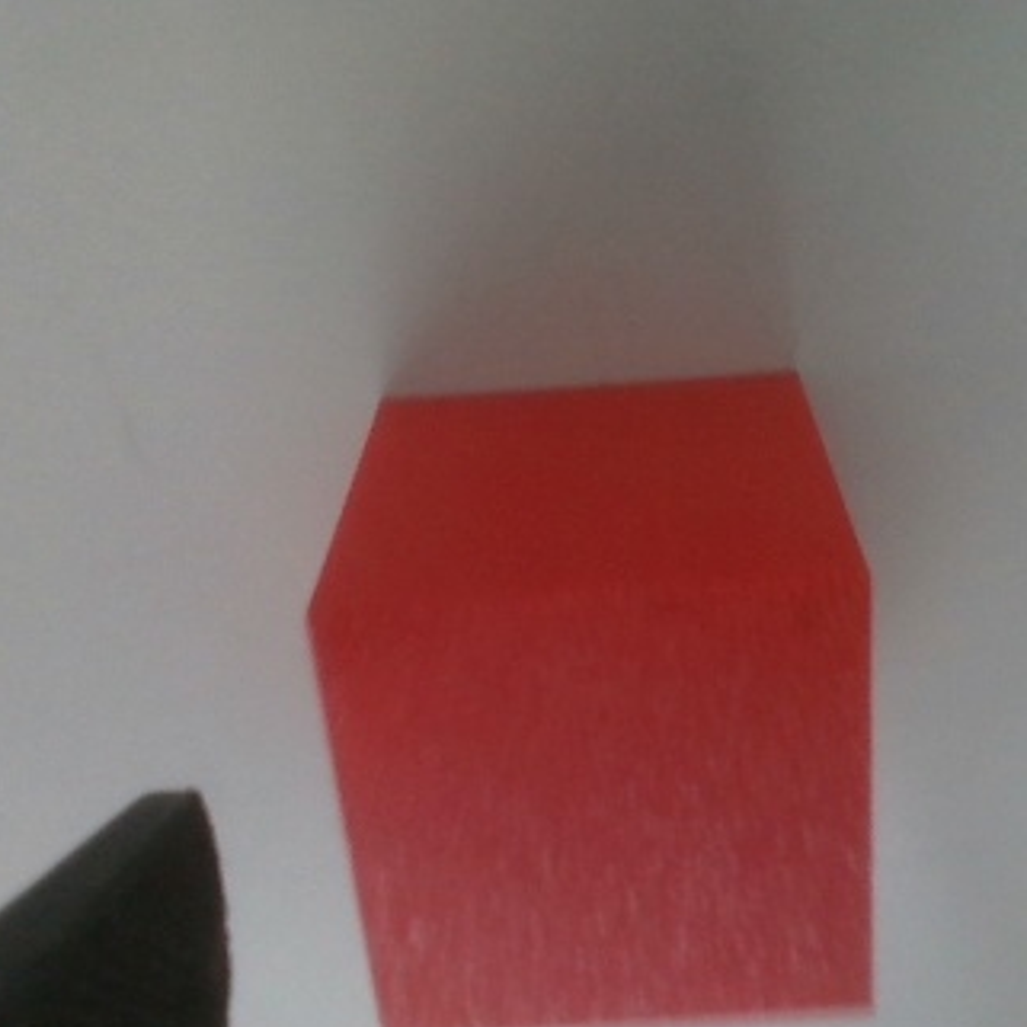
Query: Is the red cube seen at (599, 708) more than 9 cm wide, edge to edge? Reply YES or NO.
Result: NO
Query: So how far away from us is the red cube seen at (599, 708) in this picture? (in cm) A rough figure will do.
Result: 12 cm
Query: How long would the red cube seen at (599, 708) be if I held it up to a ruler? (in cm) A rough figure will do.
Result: 7 cm
